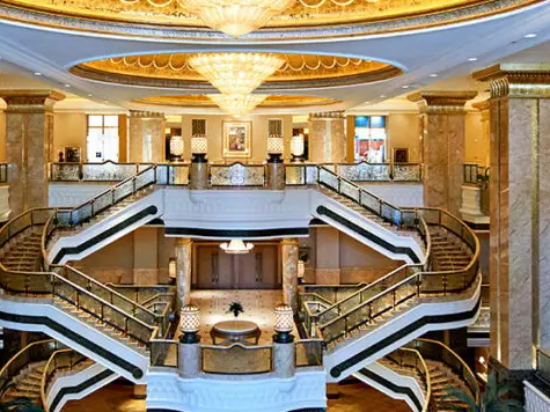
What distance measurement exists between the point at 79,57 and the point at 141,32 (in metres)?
2.25

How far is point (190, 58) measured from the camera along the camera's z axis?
1142 cm

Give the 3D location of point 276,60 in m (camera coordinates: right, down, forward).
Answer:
(0.01, -2.45, 11.01)

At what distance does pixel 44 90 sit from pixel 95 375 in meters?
7.42

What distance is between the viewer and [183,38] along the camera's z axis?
9766 mm

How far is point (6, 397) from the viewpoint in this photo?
15.1m

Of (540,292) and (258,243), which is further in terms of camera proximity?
(258,243)

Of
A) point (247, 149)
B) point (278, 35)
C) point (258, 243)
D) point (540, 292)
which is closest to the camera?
point (278, 35)

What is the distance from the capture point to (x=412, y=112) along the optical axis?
27875 mm

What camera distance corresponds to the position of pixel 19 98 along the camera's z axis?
17.0 metres

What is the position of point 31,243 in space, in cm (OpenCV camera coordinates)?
(-633, 97, 1689)

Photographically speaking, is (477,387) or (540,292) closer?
(540,292)

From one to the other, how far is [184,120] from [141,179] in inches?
461

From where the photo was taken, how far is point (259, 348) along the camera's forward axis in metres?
13.0

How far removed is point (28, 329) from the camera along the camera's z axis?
13790mm

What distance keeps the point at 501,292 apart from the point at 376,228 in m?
4.70

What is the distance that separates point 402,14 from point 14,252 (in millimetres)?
11391

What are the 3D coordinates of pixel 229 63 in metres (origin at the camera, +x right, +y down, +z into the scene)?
(-0.75, -2.35, 10.70)

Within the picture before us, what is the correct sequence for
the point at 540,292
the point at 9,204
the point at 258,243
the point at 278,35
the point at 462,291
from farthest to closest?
1. the point at 258,243
2. the point at 9,204
3. the point at 462,291
4. the point at 540,292
5. the point at 278,35

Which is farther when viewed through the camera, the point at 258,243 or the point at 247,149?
the point at 247,149

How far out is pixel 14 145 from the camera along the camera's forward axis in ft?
57.9

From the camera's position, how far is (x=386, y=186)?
20.0 metres

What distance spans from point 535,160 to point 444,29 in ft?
13.0
